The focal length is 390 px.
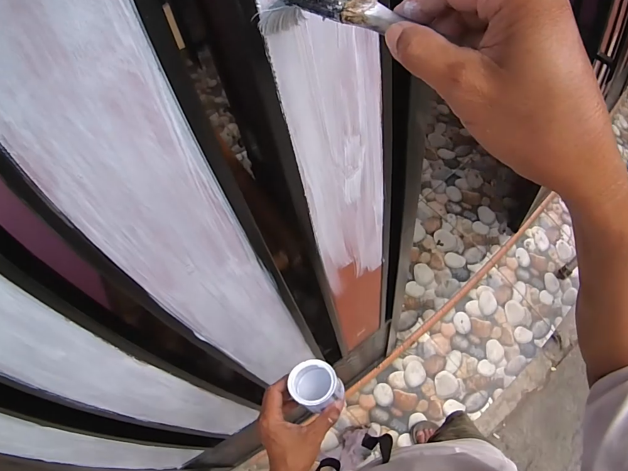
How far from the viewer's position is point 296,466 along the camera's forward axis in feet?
1.27

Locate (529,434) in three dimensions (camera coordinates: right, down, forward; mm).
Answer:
(816, 784, 1172)

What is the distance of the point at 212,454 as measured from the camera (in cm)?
85.2

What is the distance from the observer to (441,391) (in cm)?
127.2

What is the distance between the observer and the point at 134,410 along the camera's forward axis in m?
0.44

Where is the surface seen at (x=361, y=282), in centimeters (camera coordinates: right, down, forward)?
(7.6, 7.4, 61.1)

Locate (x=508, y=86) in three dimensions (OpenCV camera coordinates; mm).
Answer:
(68, -51, 116)

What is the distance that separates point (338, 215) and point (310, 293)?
14.9 cm

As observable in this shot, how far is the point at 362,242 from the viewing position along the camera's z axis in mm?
511

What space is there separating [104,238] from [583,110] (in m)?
0.28

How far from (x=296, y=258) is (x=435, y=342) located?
1.10 m

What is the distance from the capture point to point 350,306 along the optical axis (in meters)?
0.66

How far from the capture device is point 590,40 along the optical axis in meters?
0.69

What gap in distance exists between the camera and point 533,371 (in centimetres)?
127.8

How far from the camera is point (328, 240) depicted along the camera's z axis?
450mm
